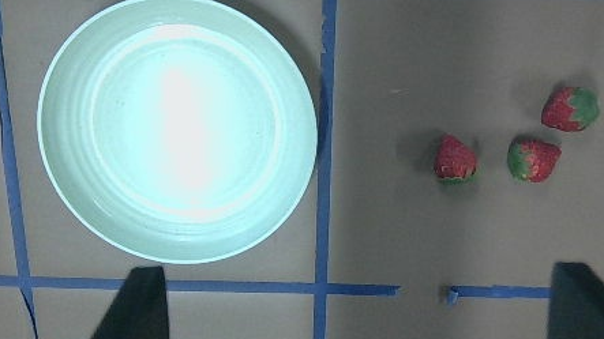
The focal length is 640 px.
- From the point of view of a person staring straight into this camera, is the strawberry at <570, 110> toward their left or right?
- left
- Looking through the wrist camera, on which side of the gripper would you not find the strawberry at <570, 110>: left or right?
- left
